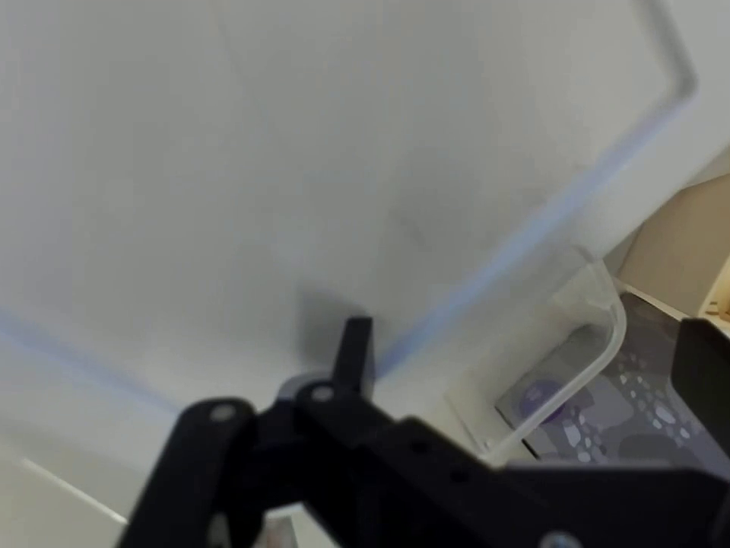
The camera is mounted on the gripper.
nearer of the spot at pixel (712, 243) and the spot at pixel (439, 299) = The spot at pixel (439, 299)
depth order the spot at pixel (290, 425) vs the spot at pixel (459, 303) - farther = The spot at pixel (459, 303)
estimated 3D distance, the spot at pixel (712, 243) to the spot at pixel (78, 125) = 29.3 cm
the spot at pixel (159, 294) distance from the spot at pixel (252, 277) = 2.3 cm
